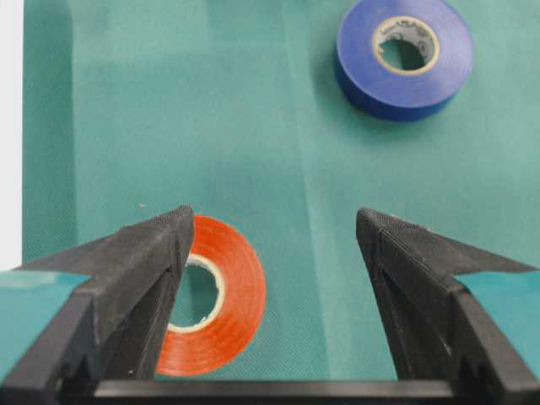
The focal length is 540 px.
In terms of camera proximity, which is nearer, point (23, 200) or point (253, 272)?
point (253, 272)

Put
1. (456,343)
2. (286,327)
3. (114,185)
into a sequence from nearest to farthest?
1. (456,343)
2. (286,327)
3. (114,185)

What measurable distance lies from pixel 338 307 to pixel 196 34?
0.176m

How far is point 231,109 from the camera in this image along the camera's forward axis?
0.985 ft

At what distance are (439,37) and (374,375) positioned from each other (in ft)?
0.608

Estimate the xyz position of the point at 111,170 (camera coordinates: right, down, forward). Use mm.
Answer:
(-80, -16, 287)

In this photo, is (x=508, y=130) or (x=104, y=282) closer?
(x=104, y=282)

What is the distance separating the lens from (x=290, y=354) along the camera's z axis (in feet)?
0.853

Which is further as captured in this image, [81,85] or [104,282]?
[81,85]

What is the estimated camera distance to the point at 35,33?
31.2 centimetres

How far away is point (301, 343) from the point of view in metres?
0.262

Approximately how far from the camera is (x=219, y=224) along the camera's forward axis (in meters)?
0.261

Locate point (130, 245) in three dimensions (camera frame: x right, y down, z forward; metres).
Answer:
(-0.030, 0.011, 0.123)

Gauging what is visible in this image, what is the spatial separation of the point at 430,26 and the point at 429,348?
0.227 m

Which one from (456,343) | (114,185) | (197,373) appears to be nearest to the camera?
(456,343)

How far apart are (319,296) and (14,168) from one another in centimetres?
15.6

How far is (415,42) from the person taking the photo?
0.313m

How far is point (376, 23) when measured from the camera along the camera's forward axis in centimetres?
30.0

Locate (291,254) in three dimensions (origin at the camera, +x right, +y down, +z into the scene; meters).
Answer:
(0.015, 0.028, 0.275)

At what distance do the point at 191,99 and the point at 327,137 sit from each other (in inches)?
3.13

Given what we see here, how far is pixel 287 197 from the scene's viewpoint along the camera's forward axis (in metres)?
0.285

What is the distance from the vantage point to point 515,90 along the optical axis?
12.12 inches

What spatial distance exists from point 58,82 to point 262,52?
0.385 ft
